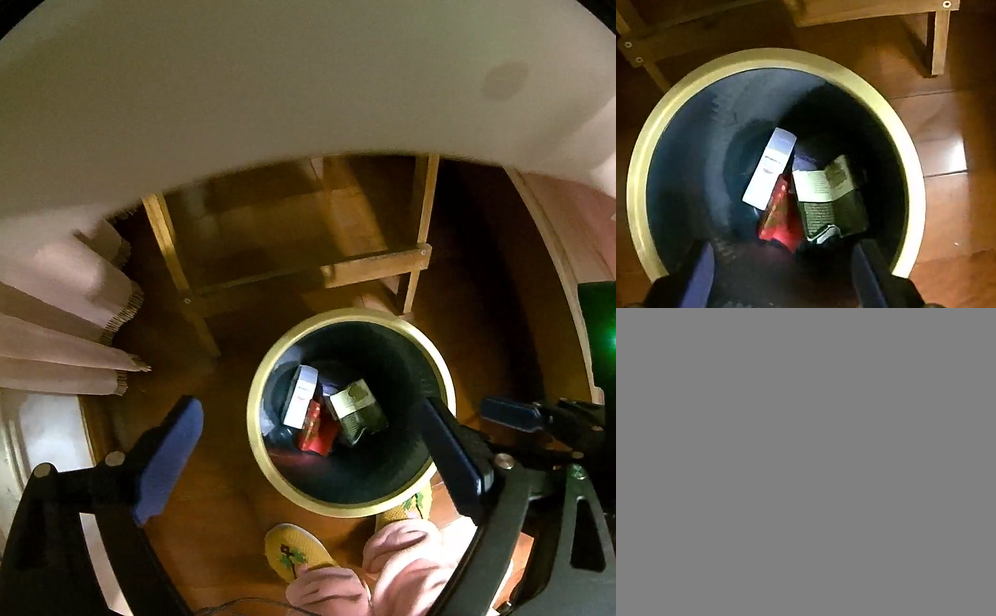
I'd like the distance from the camera to the red wrapper near (778, 219).
45.0cm
What's the camera's distance to pixel (892, 81)?
46.4cm
From the camera's point of view, how much farther is the white box near (770, 173) than pixel (643, 57)?
6.8cm
Work out how far the green box near (827, 200) is from the camera's viewpoint.
42.3cm
How far does the camera sit from pixel (987, 2)?
44.2cm
Estimate the camera's range to the brown wood floor near (992, 220).
43.7cm
